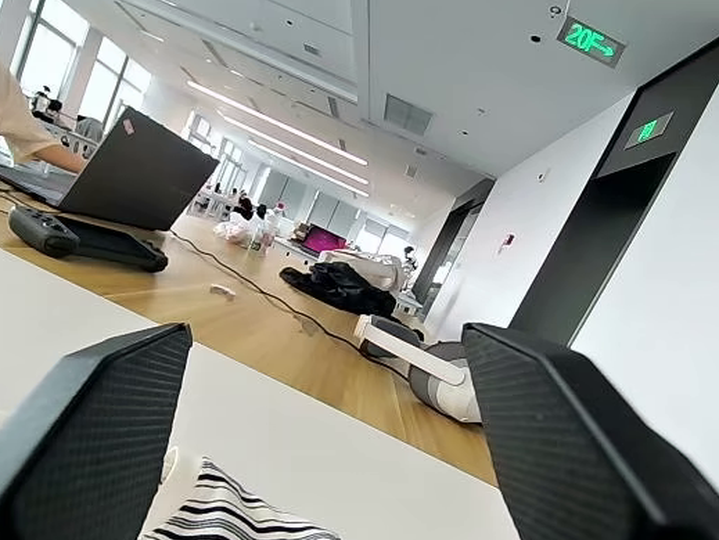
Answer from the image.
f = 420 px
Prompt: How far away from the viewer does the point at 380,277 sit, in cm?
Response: 165.7 cm or so.

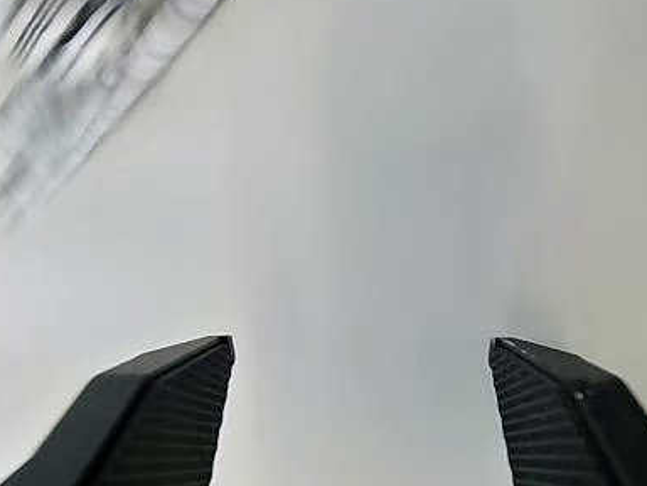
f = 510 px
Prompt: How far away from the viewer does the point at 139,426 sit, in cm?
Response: 6.4 cm or so.

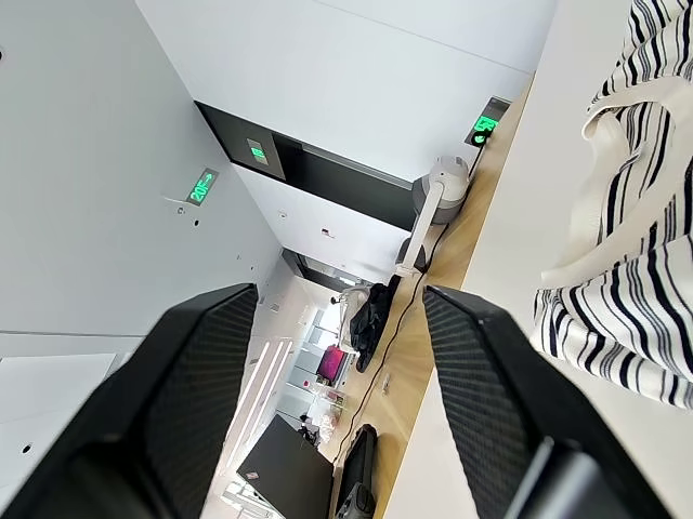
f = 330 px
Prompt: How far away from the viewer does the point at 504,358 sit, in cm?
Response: 6.3 cm or so.

